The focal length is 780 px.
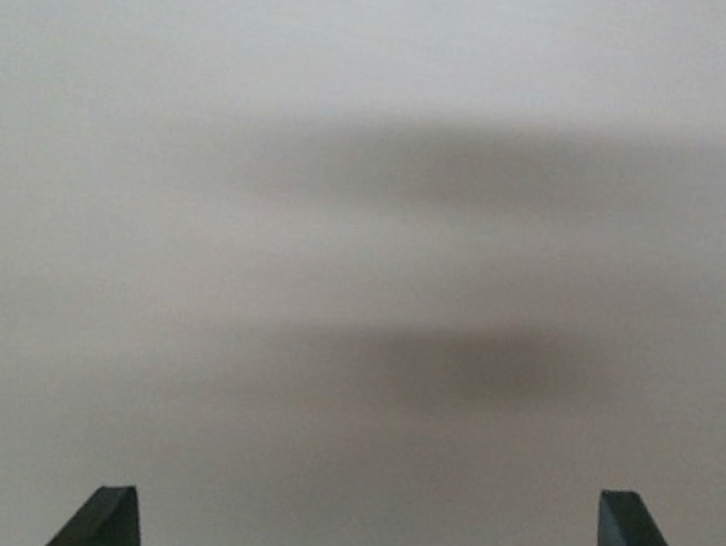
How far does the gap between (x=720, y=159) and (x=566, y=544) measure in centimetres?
18.0

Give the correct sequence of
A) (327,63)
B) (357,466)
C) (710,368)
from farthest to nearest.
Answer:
(357,466), (710,368), (327,63)

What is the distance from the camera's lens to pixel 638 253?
0.995 feet

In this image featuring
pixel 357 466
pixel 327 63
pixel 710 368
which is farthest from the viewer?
pixel 357 466

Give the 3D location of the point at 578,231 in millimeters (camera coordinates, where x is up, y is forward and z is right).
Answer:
(16, 303, 86)

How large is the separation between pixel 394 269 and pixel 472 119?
0.225ft

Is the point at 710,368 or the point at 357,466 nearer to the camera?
the point at 710,368

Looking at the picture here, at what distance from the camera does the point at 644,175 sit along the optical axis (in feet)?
0.962

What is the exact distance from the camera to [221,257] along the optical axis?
0.324m

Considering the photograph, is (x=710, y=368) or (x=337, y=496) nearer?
(x=710, y=368)

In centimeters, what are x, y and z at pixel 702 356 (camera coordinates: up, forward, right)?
(-3.4, 31.3, 14.0)

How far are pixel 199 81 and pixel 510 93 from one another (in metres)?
0.120

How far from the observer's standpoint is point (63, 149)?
31.7 centimetres

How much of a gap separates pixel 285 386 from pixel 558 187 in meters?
0.142

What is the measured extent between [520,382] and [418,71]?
0.443 feet

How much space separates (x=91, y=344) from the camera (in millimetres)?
343

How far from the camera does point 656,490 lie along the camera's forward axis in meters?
0.334

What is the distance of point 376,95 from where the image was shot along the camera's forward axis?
11.65 inches

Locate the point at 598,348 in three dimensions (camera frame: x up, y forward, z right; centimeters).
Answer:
(-3.1, 31.7, 9.7)

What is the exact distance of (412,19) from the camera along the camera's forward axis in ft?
0.937

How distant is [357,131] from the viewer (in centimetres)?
30.1

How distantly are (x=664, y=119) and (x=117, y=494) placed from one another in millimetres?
232

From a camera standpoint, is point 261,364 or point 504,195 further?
point 261,364
